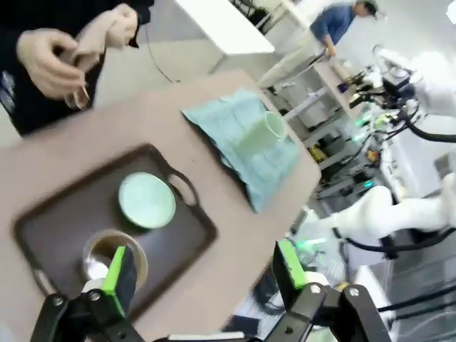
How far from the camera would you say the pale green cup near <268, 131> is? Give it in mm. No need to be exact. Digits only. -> 698
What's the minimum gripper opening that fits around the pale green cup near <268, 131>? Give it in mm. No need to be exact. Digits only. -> 82
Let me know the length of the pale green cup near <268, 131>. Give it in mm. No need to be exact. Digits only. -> 167
